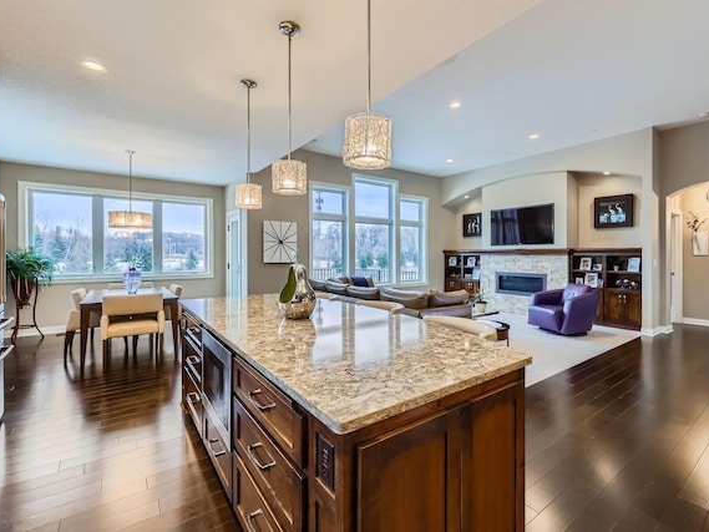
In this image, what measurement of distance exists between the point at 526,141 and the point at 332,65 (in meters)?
5.04

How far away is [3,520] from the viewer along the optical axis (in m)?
1.79

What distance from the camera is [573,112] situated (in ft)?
16.4

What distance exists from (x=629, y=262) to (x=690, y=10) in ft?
14.7

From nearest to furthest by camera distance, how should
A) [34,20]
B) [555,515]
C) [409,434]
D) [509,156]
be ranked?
[409,434] < [555,515] < [34,20] < [509,156]

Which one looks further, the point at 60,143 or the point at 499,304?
the point at 499,304

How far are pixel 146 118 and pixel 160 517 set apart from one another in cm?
363

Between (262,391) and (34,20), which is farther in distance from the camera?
(34,20)

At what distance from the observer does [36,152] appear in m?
5.15

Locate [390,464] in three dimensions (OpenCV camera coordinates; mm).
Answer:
(99, 531, 939)

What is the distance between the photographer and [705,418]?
2699 mm

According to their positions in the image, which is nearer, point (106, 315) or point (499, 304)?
point (106, 315)

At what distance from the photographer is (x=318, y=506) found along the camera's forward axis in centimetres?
97

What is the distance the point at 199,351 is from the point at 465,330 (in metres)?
1.63

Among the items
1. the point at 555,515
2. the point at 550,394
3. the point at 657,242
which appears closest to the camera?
the point at 555,515

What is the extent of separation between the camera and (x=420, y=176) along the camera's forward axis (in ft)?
30.0

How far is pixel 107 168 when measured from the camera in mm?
6082

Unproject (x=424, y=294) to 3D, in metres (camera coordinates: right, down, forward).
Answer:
(0.83, 0.34, 4.12)

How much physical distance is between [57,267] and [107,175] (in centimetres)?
179

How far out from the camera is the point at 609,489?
192 centimetres

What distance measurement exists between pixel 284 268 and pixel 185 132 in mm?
3250

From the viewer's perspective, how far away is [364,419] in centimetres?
86

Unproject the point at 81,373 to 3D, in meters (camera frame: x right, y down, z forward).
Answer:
(-2.91, 1.15, 3.85)
